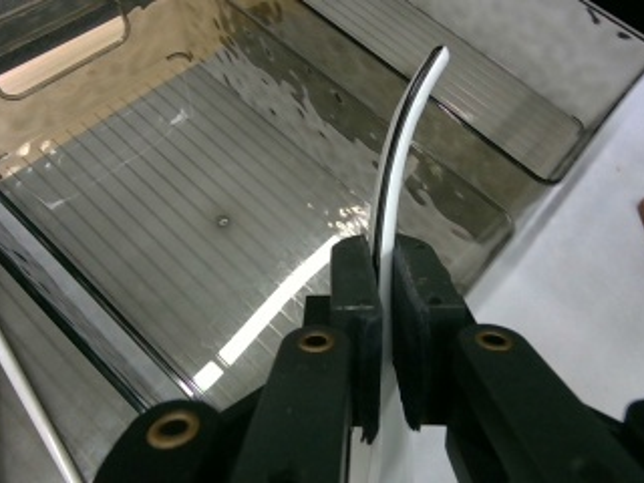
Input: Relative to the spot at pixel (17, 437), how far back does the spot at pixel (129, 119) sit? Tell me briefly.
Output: Around 8.3 cm deeper.
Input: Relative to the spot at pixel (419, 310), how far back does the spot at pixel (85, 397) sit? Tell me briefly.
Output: Around 14.5 cm deeper.
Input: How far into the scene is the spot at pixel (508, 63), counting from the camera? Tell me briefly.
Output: Close to 34.7 cm.
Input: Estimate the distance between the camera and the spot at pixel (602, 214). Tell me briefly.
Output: About 30.3 cm from the camera.
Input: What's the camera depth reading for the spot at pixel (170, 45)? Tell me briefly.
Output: Depth: 31.1 cm.
